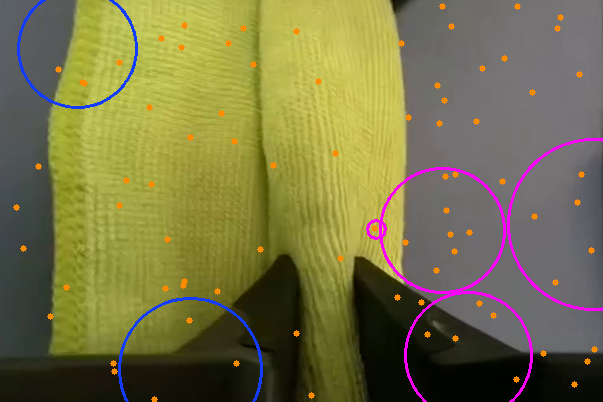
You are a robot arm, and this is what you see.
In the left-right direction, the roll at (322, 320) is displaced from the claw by 0.2 centimeters to the left.
